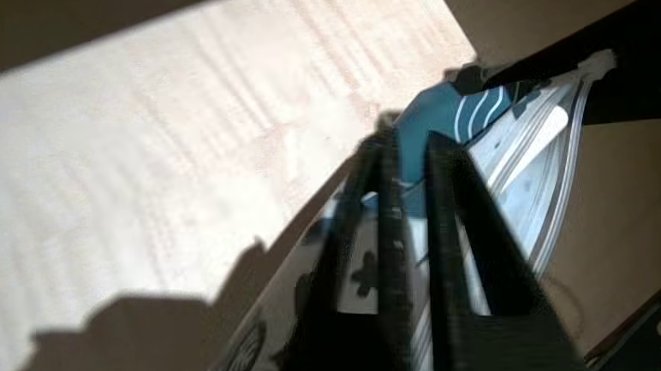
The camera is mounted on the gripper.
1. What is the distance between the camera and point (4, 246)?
Depth: 243 millimeters.
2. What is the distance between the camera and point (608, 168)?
Depth: 1346 millimeters.
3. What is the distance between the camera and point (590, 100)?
Depth: 183 millimeters.
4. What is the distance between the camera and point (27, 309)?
Depth: 240 millimeters.
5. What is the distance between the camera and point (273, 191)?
Depth: 283 millimeters.
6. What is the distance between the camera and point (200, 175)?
Depth: 274 millimeters.
